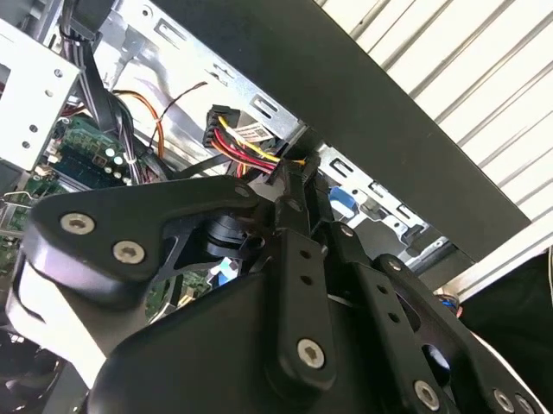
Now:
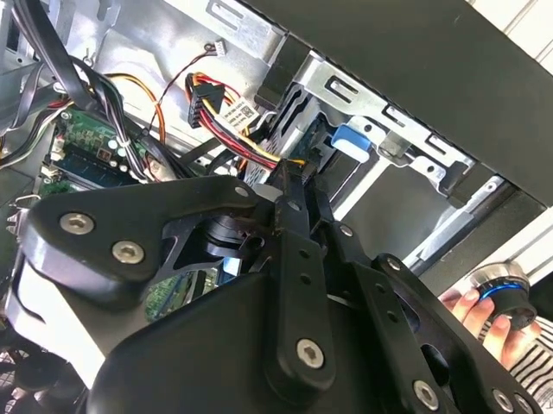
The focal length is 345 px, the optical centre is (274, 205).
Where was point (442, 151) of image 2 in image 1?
[408, 216]
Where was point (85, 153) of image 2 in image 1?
[80, 156]
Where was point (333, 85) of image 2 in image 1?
[335, 164]
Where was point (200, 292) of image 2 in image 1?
[177, 294]
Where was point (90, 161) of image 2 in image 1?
[84, 165]
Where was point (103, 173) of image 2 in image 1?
[97, 178]
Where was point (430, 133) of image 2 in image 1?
[401, 203]
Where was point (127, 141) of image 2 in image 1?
[134, 159]
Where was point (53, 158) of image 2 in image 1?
[50, 160]
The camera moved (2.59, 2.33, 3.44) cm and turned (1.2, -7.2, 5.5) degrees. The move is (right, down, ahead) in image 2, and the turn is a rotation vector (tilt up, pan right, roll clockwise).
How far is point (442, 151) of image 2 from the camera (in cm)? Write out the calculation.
Same point in image 1: (408, 216)
Lens distortion: small
Corrected for the turn = (408, 216) rotated by (-1.2, 7.2, -5.5) degrees = (462, 208)
Shift in y = 208 - 151 = 57 px
Pixels from centre = 208 - 205 = 3 px
Depth = (focal length * move down - pixels from centre * move ahead) / shift = (345 * 2.33 - 3 * 3.44) / 57 = (803.85 - 10.32) / 57 = 793.53 / 57 = 13.9 cm
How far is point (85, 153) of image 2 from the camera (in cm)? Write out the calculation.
Same point in image 1: (80, 156)
Lens distortion: small
Corrected for the turn = (80, 156) rotated by (-1.2, 7.2, -5.5) degrees = (131, 182)
Shift in x = 131 - 85 = 46 px
Pixels from centre = 131 - 274 = -143 px
Depth = (focal length * move right - pixels from centre * move ahead) / shift = (345 * 2.59 - (-143) * 3.44) / 46 = (893.55 - (-491.92)) / 46 = 1385.47 / 46 = 30.1 cm
